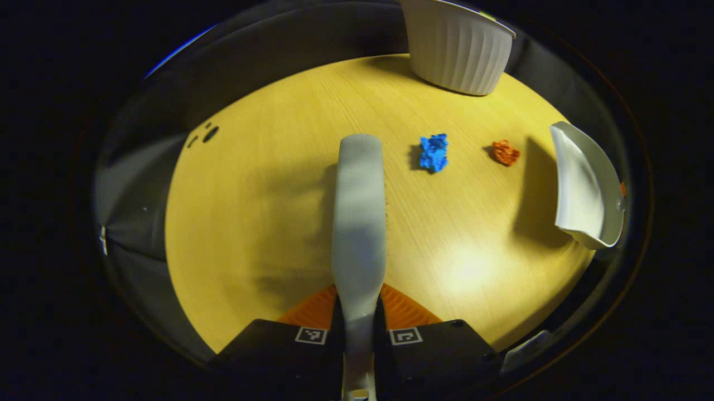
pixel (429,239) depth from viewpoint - 160 millimeters
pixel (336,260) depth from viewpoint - 103 millimeters
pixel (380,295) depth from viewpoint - 107 millimeters
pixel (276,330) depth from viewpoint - 61 millimeters
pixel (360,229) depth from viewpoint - 108 millimeters
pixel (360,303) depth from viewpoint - 92 millimeters
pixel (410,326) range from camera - 73 millimeters
